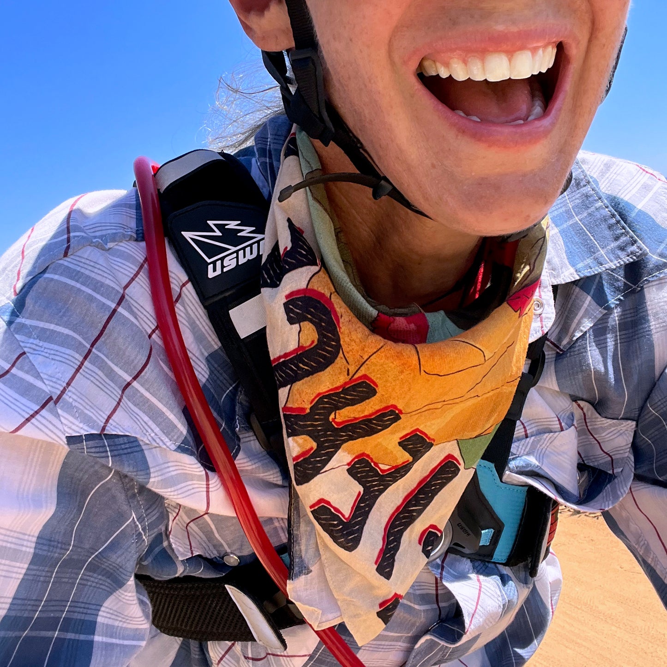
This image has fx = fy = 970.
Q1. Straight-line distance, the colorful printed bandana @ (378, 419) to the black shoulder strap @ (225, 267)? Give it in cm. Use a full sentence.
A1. In the real scene, the colorful printed bandana @ (378, 419) and the black shoulder strap @ (225, 267) are separated by 12.9 cm, point to point.

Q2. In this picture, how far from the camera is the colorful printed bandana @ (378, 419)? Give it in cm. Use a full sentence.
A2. Along the camera's viewing axis, the colorful printed bandana @ (378, 419) is 57.5 cm out.

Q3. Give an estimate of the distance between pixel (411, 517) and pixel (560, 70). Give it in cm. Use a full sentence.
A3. Going straight from pixel (411, 517) to pixel (560, 70) covers 29.0 cm.

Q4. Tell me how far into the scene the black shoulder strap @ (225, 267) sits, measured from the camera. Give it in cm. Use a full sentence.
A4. The photo places the black shoulder strap @ (225, 267) at a depth of 58.3 cm.

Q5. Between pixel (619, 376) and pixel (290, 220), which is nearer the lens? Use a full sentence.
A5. Comparing pixel (290, 220) with pixel (619, 376), the nearer to the camera is pixel (290, 220).

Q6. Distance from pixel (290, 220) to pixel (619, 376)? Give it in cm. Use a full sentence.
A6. Pixel (290, 220) lies at a distance from pixel (619, 376) of about 28.4 cm.

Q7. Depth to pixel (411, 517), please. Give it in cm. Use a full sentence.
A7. From the look of it, pixel (411, 517) is 62.0 cm from the camera.

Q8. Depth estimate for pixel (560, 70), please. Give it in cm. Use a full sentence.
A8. Measured from the camera, pixel (560, 70) is 56.9 cm away.

